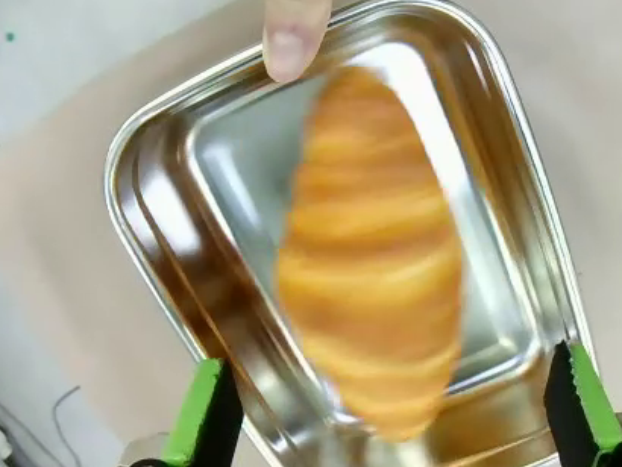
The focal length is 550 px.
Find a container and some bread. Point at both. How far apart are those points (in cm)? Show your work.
Container: at (225, 173), depth ≈ 21.1 cm
Bread: at (367, 260), depth ≈ 17.6 cm
Difference in the image plane ≈ 6.3 cm
Depth difference = 21.1 - 17.6 = 3.5 cm
Total distance = √(difference in the image plane² + depth difference²) = √(6.3² + 3.5²) = 7.2 cm
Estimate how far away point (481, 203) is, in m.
0.216
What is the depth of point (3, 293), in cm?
118.9
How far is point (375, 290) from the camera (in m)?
0.178
